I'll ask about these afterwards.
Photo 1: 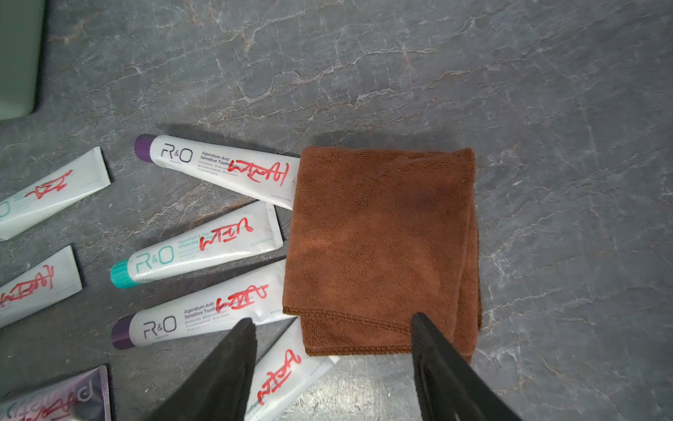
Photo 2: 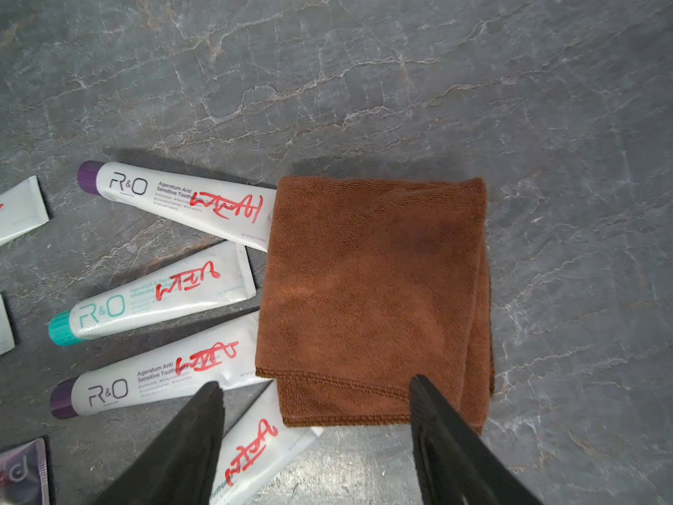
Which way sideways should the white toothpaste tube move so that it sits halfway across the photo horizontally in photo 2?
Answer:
right
